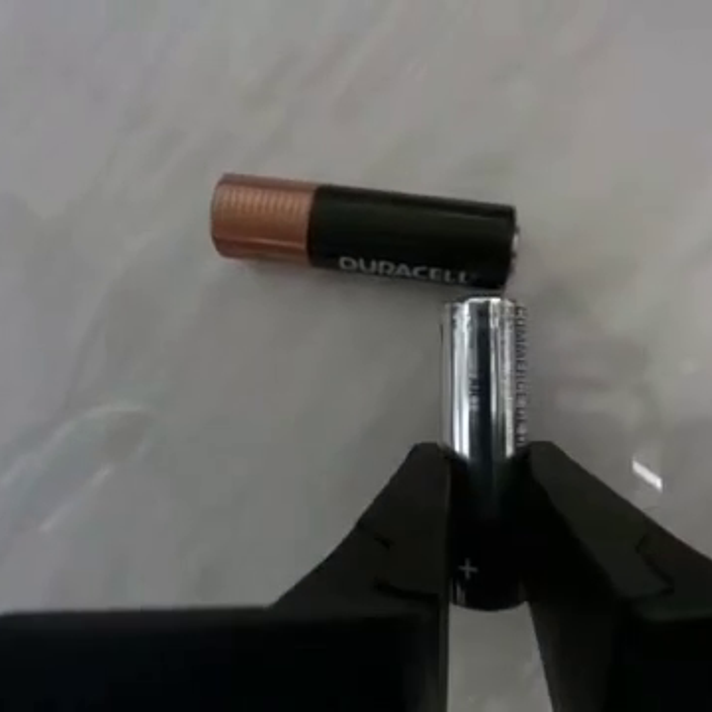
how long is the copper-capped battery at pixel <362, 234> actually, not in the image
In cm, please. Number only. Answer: 5
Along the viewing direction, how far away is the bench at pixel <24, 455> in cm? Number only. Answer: 12
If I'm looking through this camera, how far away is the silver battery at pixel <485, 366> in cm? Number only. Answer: 10
